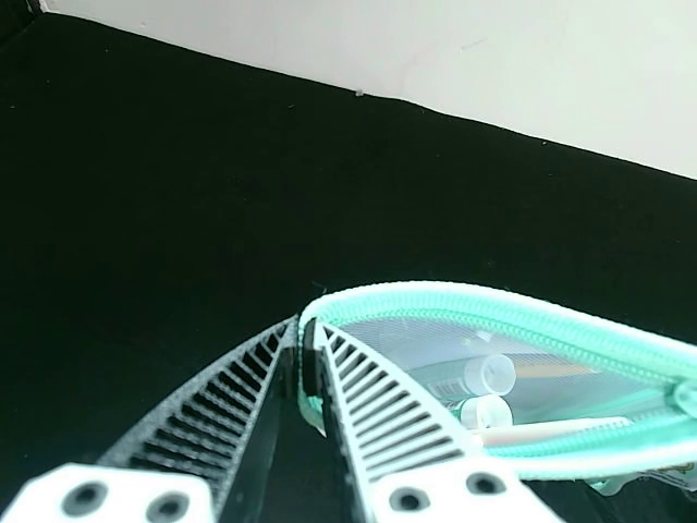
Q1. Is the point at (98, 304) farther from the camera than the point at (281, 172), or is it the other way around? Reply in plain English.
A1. Farther: the point at (281, 172)

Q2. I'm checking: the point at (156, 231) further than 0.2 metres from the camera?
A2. yep

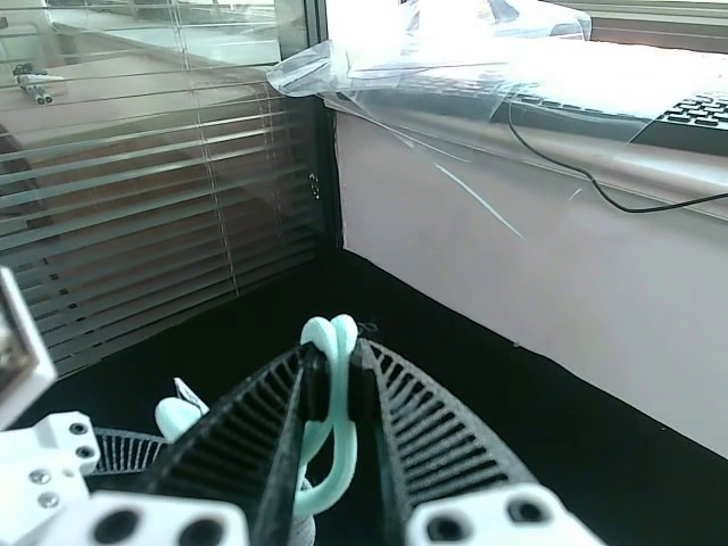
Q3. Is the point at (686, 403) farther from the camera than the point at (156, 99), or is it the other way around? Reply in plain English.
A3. Farther: the point at (156, 99)

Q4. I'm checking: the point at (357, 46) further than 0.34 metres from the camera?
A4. yep

